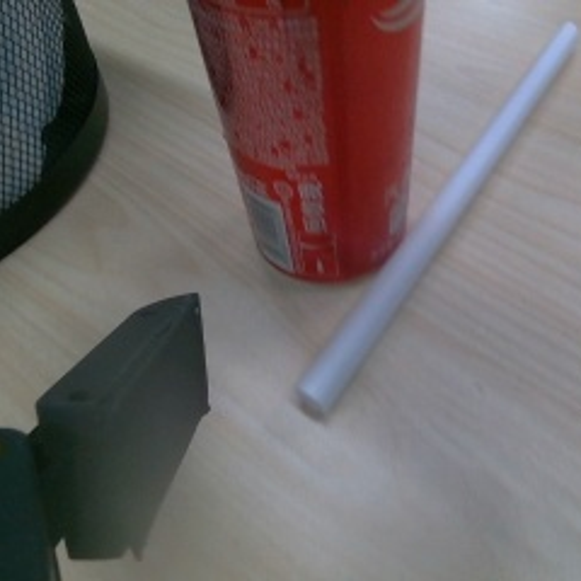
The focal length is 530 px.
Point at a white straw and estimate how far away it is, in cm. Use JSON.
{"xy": [330, 374], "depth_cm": 16.4}
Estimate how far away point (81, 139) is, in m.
0.219
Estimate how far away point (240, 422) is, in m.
0.162
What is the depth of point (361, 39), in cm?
12.3
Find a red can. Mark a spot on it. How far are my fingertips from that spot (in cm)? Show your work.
Where the fingertips would meet: at (393, 330), depth ≈ 11.2 cm
Red can: at (308, 59), depth ≈ 12.4 cm
Forward = object depth − fingertip depth = 12.4 − 11.2 = 1.2 cm
Right of the fingertips ≈ -1.9 cm
Down from the fingertips ≈ -6.3 cm
Total distance = √(forward² + right² + down²) = √(1.2² + (-1.9)² + (-6.3)²) = 6.7 cm
